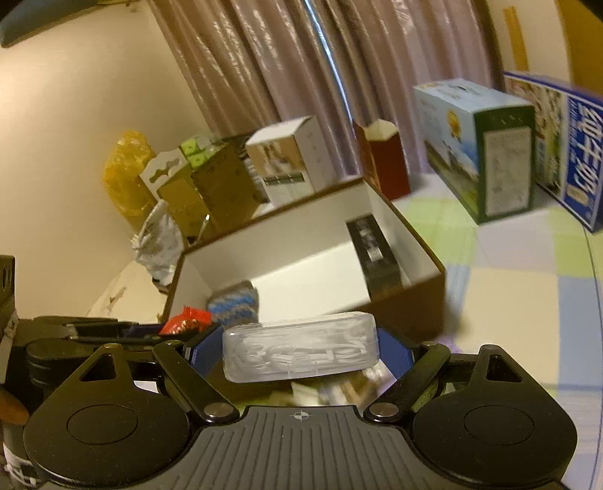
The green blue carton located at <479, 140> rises 20.3 centimeters from the table.
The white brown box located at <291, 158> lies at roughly 58.0 centimeters from the camera.
